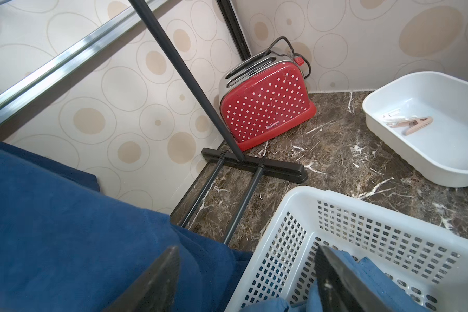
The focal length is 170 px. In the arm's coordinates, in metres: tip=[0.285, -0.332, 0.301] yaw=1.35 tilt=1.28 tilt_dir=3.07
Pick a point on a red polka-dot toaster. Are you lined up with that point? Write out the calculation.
Red polka-dot toaster: pixel (266, 104)
Where the gripper would land if lowered vertically: (326, 309)
Error right in the image ~ -0.020 m
Error up in the image ~ 0.406 m
Image right, in the arm's axes = (cos(yaw), sin(yaw)) = (cos(1.35), sin(1.35)) = (0.219, 0.976)
Image up, in the arm's axes = (-sin(yaw), cos(yaw)) = (-0.976, 0.219)
Move = error right * image right + error up * image up = -0.020 * (0.219, 0.976) + 0.406 * (-0.976, 0.219) = (-0.401, 0.069) m
Target = tip + move = (0.285, -0.332) + (-0.401, 0.069) = (-0.116, -0.263) m
Distance to move = sqrt((-0.401)**2 + 0.069**2) = 0.407 m
Lined up (within 0.02 m)? 0.407 >= 0.02, so no
